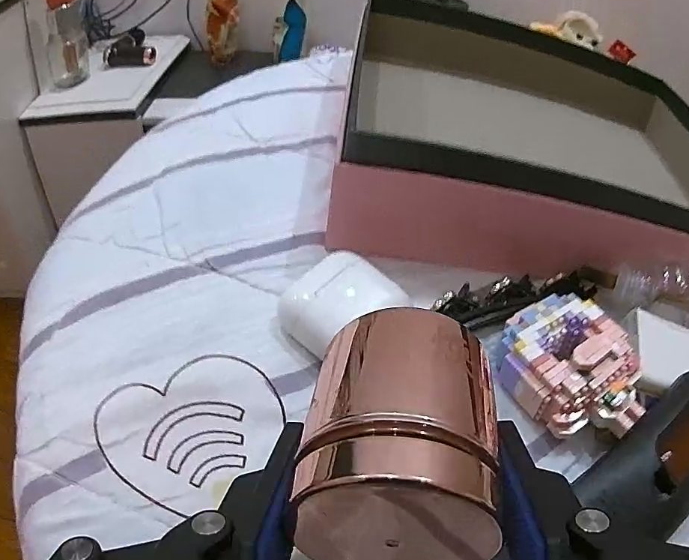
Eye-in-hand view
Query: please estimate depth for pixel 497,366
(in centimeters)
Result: 16.8 centimeters
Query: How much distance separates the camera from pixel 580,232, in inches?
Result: 7.2 inches
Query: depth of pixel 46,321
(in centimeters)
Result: 15.9 centimeters
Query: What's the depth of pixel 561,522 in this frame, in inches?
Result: 2.7 inches
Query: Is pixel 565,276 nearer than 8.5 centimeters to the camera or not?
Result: No
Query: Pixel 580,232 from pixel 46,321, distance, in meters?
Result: 0.229 meters
